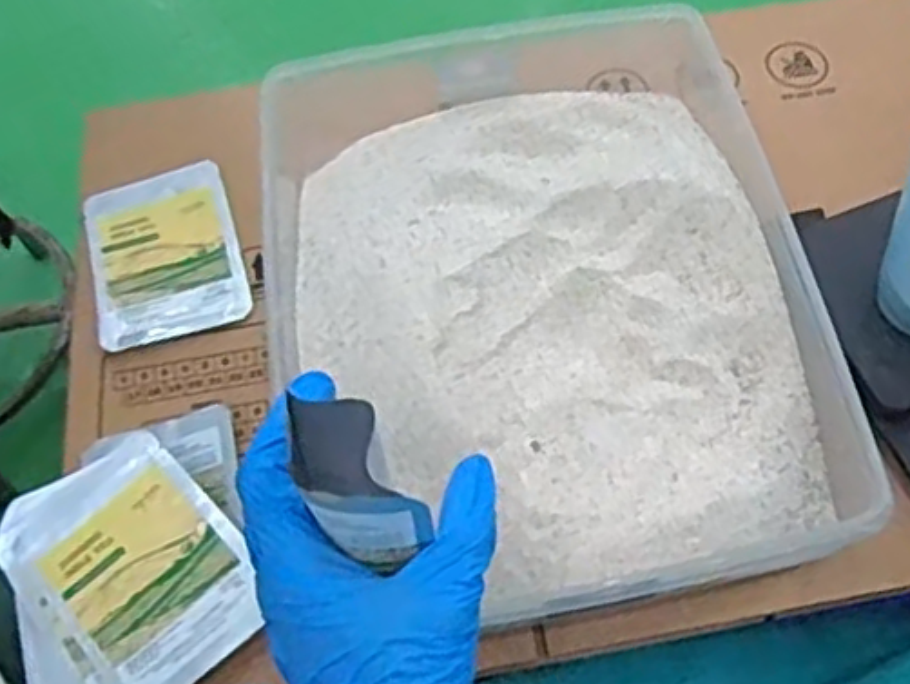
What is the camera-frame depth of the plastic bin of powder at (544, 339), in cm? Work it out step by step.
Edge pixels: (496, 25), (619, 602)
Actual size across the line of sight ≈ 33.6 cm
Apparent size = √((619 - 496)² + (602 - 25)²) = 590 px
Focal length ≈ 1040 px
Distance = focal length × actual size / apparent size = 1040 × 33.6 / 590 = 59.2 cm
